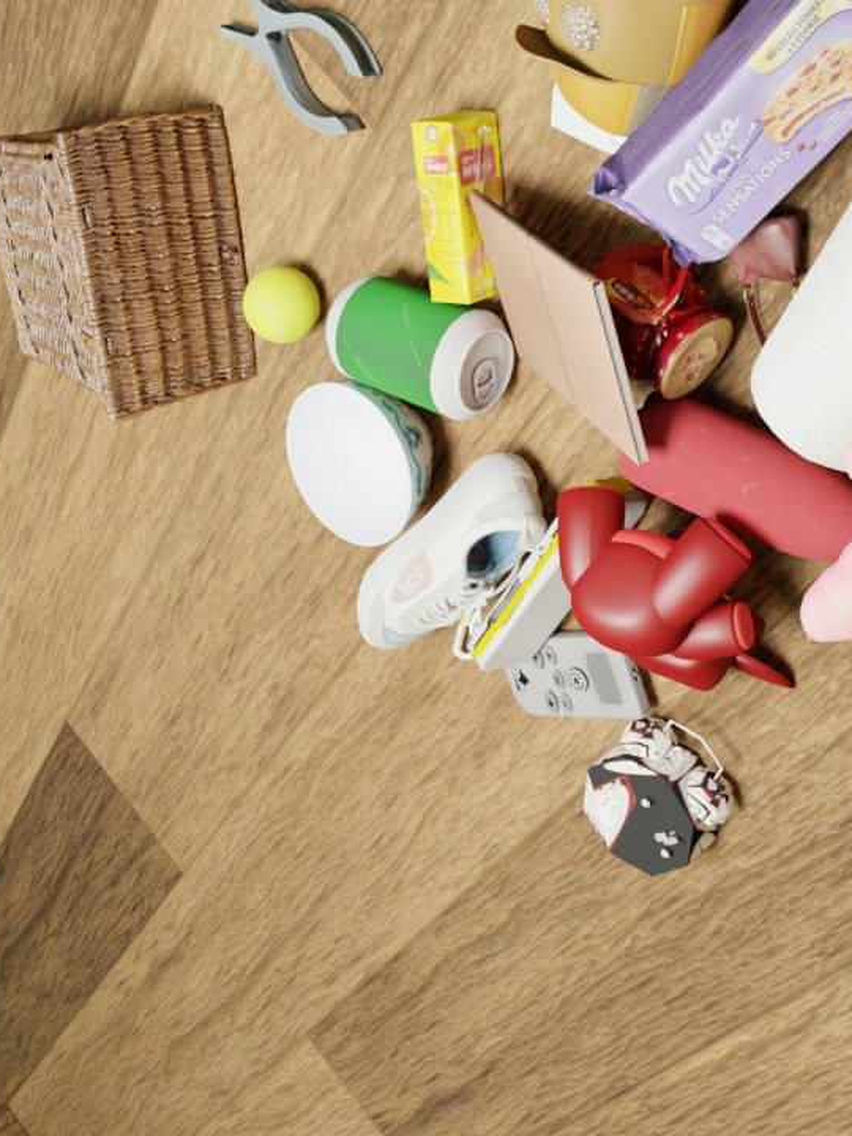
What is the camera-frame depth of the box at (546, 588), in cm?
116.3
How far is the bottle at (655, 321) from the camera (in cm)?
100.6
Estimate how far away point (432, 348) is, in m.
1.11
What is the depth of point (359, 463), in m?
1.21
